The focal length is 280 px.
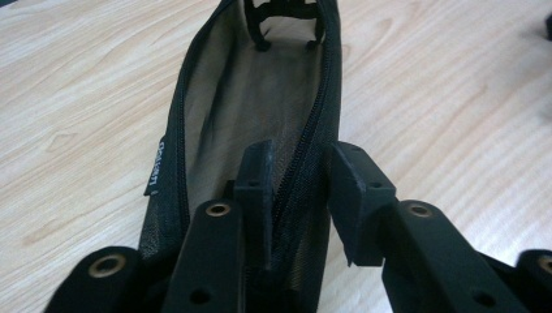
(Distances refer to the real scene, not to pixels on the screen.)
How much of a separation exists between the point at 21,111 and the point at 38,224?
99 mm

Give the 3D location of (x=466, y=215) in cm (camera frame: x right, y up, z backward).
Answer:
(11.0, -3.4, -16.2)

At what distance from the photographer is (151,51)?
237 mm

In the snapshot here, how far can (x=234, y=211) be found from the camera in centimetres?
7.3

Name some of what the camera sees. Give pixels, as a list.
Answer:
- black clip (283, 9)
- white label (155, 167)

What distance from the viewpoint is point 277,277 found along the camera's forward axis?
3.32 inches

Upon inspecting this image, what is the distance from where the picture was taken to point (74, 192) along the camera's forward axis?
0.179 metres

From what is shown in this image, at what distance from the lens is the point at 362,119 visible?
19.6 centimetres

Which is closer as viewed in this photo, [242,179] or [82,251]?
[242,179]

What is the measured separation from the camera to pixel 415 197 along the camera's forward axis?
0.169 meters

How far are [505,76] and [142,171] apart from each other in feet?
0.882

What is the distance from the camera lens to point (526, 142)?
7.19 inches

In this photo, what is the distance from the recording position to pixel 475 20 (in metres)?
0.239

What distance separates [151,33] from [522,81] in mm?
299

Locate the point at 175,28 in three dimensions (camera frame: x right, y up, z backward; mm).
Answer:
(-90, 114, -249)

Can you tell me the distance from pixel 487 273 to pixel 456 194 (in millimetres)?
135

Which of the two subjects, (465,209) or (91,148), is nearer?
(465,209)

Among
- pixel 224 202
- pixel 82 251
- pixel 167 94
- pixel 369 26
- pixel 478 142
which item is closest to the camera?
pixel 224 202
